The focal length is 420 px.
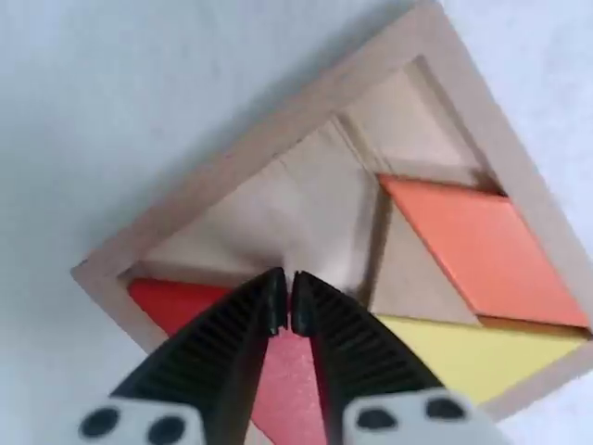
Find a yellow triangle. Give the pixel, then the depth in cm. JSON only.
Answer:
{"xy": [463, 347], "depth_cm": 12.3}

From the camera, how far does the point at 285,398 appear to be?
12.9 centimetres

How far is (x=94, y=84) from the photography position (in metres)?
0.110

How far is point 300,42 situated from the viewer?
10.7 cm

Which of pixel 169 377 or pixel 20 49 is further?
pixel 20 49

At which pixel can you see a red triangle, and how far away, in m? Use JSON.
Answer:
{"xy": [176, 301], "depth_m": 0.119}

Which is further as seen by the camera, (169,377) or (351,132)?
(351,132)

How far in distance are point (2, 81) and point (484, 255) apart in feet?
0.447

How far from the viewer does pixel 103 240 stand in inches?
4.80

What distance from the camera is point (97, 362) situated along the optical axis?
0.439 feet

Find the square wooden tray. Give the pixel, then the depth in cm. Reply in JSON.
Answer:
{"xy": [278, 130], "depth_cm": 10.7}

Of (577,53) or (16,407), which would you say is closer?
(577,53)

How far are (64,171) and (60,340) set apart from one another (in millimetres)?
54

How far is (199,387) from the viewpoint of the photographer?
0.276 ft

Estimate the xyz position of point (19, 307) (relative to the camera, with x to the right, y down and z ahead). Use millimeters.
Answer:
(-88, 26, 128)

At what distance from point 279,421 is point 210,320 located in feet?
0.166

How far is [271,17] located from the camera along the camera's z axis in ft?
0.345

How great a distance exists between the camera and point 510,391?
129mm

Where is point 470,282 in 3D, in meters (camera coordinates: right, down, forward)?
(0.046, 0.017, 0.117)

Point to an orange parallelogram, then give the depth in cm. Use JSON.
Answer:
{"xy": [476, 245], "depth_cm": 11.4}

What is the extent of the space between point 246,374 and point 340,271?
4.0 cm
